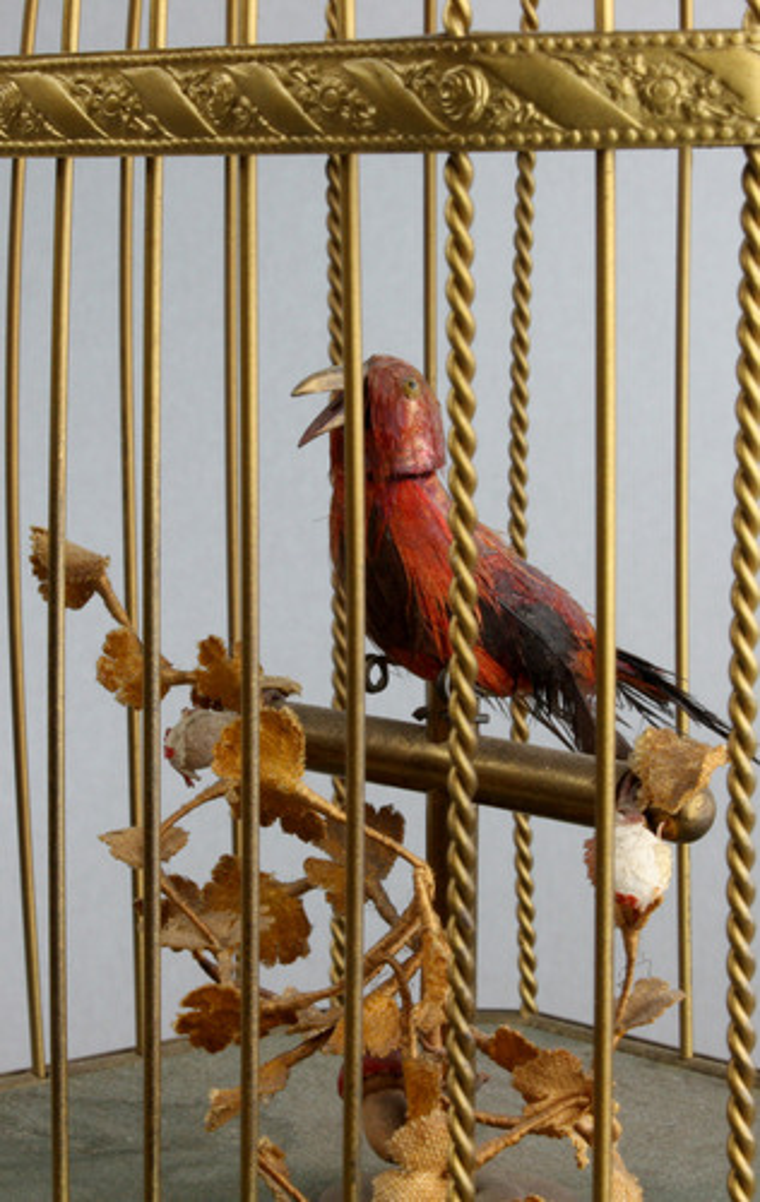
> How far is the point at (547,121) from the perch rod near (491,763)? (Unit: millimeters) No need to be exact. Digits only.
118
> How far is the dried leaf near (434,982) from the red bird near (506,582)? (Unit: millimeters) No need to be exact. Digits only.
76
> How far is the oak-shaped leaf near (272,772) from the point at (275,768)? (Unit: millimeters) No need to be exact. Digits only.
1
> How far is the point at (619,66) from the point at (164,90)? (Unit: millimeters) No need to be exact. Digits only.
69
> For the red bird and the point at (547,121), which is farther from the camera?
red bird
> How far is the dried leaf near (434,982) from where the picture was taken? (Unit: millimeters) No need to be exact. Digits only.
451
